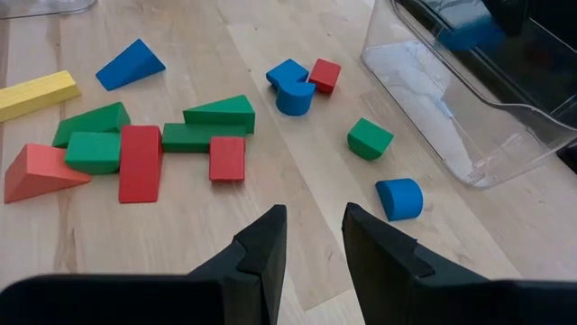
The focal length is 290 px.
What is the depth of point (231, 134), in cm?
27.1
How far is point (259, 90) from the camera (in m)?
0.328
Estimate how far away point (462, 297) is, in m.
0.045
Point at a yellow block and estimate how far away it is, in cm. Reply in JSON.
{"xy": [42, 91], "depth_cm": 26.7}
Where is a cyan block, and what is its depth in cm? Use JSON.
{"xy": [137, 63], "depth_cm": 30.2}
